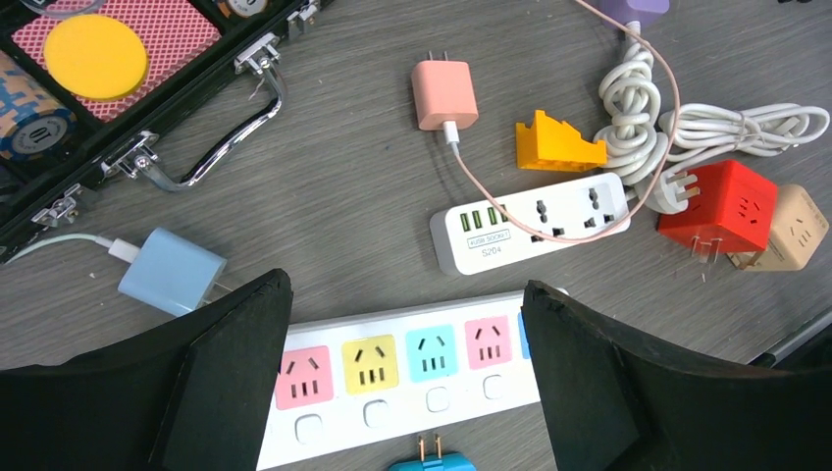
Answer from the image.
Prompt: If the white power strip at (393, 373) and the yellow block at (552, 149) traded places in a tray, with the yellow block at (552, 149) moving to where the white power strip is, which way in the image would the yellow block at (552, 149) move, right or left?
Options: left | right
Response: left

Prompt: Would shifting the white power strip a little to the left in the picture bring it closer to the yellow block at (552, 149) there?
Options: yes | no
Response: no

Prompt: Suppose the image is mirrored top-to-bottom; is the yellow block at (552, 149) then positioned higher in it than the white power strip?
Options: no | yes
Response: no

